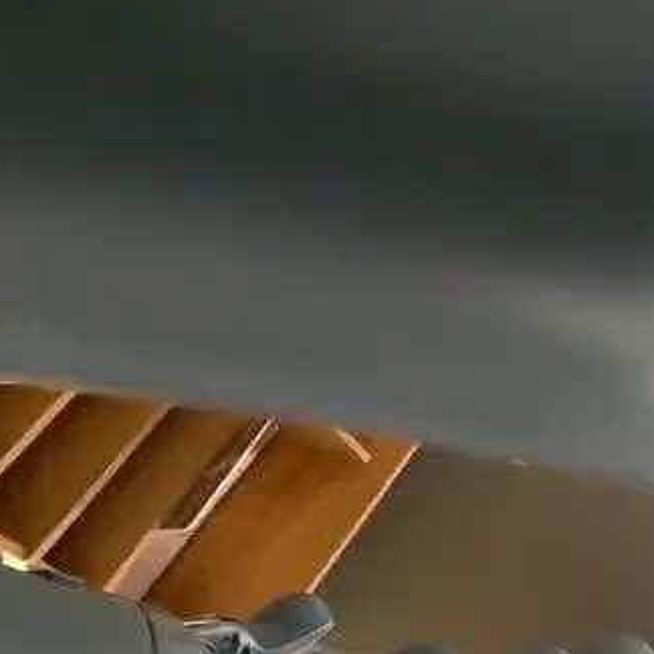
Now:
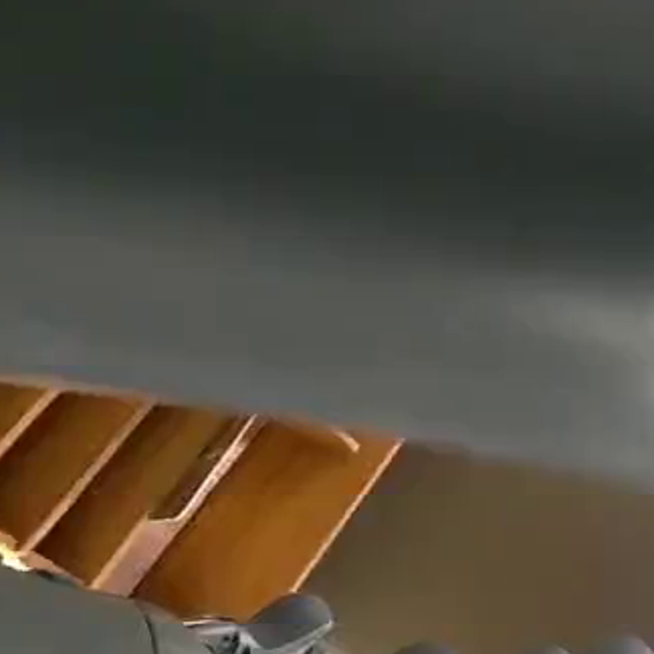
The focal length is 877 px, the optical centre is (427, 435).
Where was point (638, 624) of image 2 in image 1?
[642, 630]
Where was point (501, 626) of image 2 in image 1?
[509, 639]
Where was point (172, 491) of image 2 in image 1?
[182, 501]
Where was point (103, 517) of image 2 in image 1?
[113, 527]
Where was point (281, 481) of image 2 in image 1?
[291, 492]
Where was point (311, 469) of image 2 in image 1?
[321, 480]
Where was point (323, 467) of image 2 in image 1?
[334, 478]
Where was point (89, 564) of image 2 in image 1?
[98, 573]
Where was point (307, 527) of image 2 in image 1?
[317, 539]
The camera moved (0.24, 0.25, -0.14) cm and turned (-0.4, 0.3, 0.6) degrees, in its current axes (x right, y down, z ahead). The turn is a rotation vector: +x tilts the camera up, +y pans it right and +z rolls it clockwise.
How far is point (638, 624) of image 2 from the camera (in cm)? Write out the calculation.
Match in image 1: (642, 630)
Lens distortion: small
Without the rotation = (642, 630) rotated by (0.4, -0.3, -0.6) degrees = (639, 621)
Shift in y = 621 - 624 = -3 px, too small to triangulate
Estimated depth: about 38.9 cm
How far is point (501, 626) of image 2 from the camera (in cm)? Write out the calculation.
Match in image 1: (509, 639)
Lens distortion: small
Without the rotation = (509, 639) rotated by (0.4, -0.3, -0.6) degrees = (506, 632)
Shift in y = 632 - 626 = 6 px, too small to triangulate
Estimated depth: about 43.6 cm
